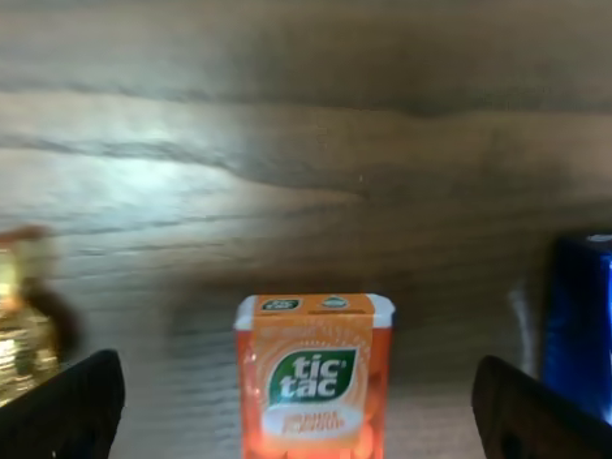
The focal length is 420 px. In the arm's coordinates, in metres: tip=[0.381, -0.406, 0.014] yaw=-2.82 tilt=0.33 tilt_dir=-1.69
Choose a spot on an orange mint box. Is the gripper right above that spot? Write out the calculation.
Orange mint box: at (315, 374)
Spot straight below the gripper: (290, 381)
Error right in the picture ≈ 0.006 m
Error up in the picture ≈ 0.002 m
Picture right, in the arm's axes = (cos(yaw), sin(yaw)) = (cos(-2.82), sin(-2.82)) = (-0.949, -0.316)
Picture up, in the arm's axes = (-sin(yaw), cos(yaw)) = (0.316, -0.949)
Move = error right × picture right + error up × picture up = 0.006 × (-0.949, -0.316) + 0.002 × (0.316, -0.949) = (-0.005, -0.004) m
New position = tip + move = (0.381, -0.406) + (-0.005, -0.004) = (0.376, -0.410) m
Length of the move = √((-0.005)² + (-0.004)²) = 0.006 m
Lined up (within 0.02 m)? 0.006 < 0.02, so yes
